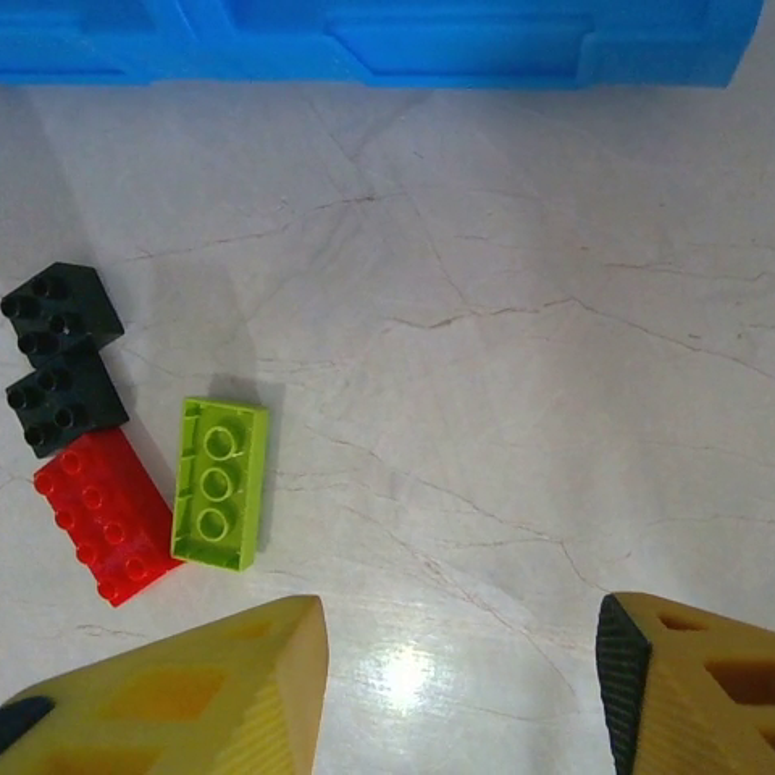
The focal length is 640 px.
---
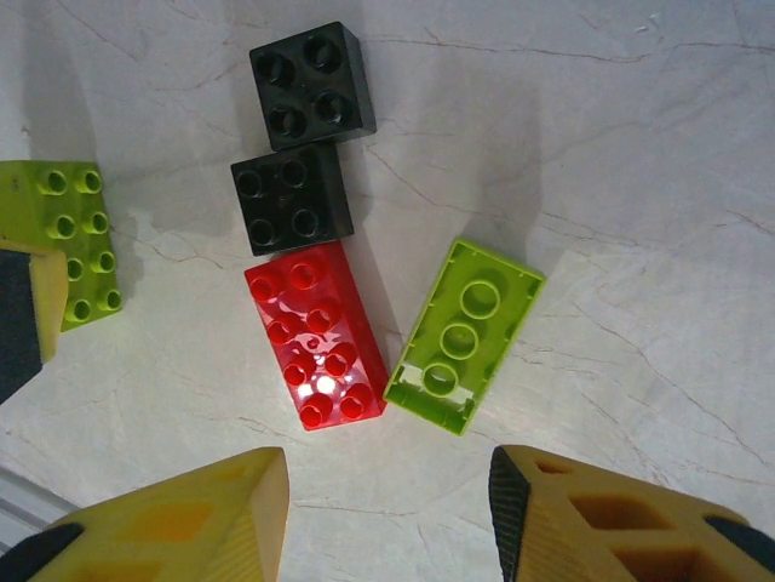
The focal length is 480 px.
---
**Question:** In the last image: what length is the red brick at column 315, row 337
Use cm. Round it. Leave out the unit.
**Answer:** 6

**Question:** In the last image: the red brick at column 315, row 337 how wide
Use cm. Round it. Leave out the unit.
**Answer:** 4

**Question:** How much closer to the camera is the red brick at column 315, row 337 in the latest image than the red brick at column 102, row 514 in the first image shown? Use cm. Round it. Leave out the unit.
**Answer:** 8

